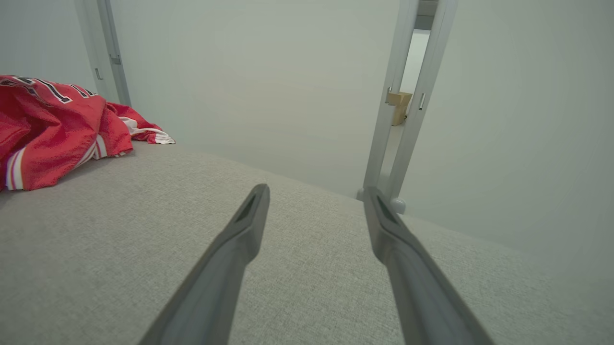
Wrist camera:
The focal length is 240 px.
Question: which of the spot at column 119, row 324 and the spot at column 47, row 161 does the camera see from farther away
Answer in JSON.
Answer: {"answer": "spot at column 47, row 161"}

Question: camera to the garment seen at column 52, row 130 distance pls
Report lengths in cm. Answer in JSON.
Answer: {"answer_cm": 32.2}

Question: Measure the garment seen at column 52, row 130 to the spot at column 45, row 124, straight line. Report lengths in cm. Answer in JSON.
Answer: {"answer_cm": 2.1}

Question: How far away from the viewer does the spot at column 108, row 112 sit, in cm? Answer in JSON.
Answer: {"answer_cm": 40.1}

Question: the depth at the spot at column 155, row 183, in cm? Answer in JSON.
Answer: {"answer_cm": 32.8}

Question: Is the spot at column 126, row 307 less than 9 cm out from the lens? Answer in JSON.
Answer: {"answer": false}

